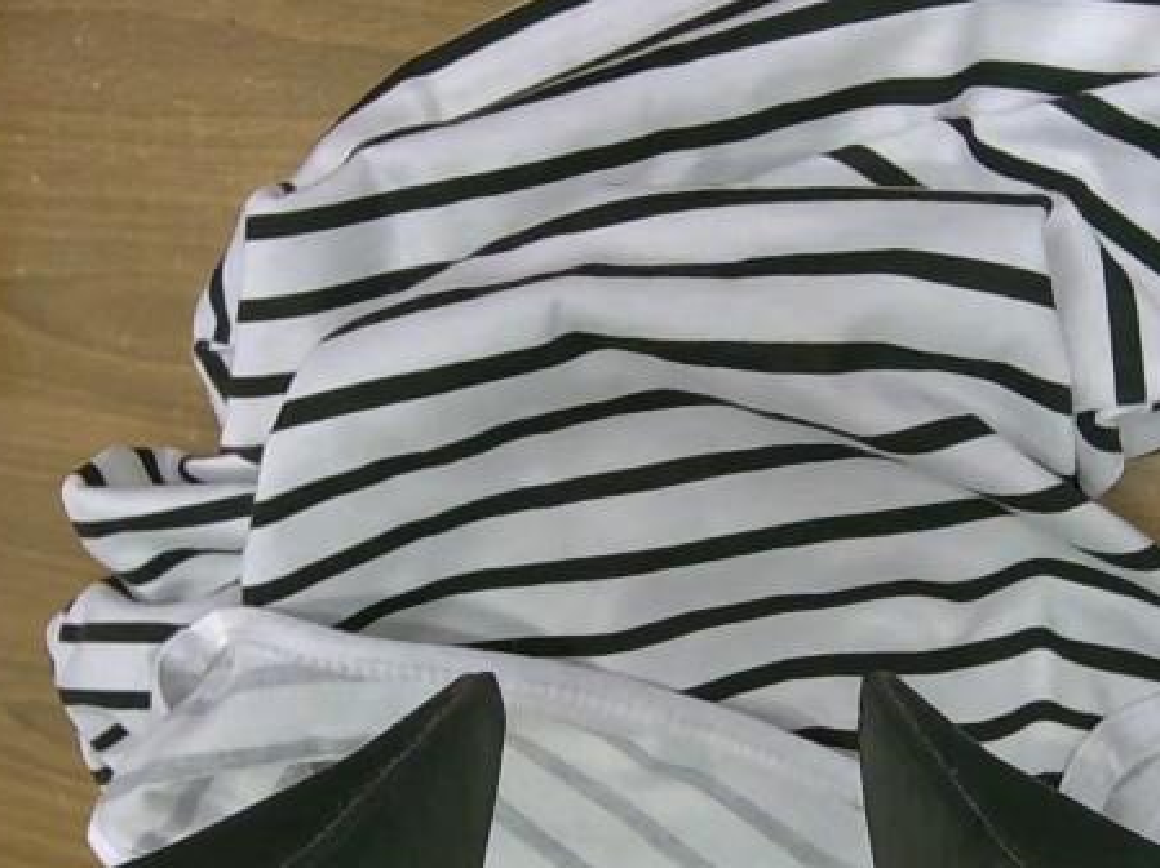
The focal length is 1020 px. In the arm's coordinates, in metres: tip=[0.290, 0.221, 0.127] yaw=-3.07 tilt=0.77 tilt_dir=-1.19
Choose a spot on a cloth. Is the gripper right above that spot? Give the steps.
Cloth: pixel (706, 339)
Spot straight below the gripper: (796, 597)
Error right in the image: about -0.008 m
Error up in the image: about 0.055 m
Image right, in the arm's axes = (cos(yaw), sin(yaw)) = (cos(-3.07), sin(-3.07)) = (-0.997, -0.072)
Image up, in the arm's axes = (-sin(yaw), cos(yaw)) = (0.072, -0.997)
Move = error right * image right + error up * image up = -0.008 * (-0.997, -0.072) + 0.055 * (0.072, -0.997) = (0.012, -0.054) m
Target = tip + move = (0.290, 0.221) + (0.012, -0.054) = (0.302, 0.167) m
Distance to move = sqrt(0.012^2 + (-0.054)^2) = 0.055 m
Lined up (within 0.02 m)? 0.055 >= 0.02, so no
